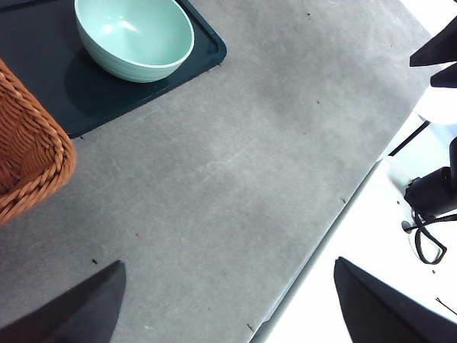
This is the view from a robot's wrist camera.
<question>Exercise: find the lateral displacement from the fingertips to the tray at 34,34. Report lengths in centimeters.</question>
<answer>Measured left/right from the fingertips, the tray at 34,34 sits 20.5 cm left.</answer>
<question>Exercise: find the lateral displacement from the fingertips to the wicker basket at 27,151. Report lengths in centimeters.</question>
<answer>Measured left/right from the fingertips, the wicker basket at 27,151 sits 16.4 cm left.</answer>
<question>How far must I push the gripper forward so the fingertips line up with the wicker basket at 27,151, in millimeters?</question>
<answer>The along-axis distance from the fingertips to the wicker basket at 27,151 works out to 166 mm.</answer>
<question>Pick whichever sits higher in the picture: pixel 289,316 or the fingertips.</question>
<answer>The fingertips are higher in the picture.</answer>
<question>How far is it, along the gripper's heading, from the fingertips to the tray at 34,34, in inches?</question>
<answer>Moving straight along its axis, the tool tip reaches the level of the tray at 34,34 after 11.4 in.</answer>
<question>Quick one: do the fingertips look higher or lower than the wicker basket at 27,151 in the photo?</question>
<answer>In the photo, the fingertips appear lower than the wicker basket at 27,151.</answer>
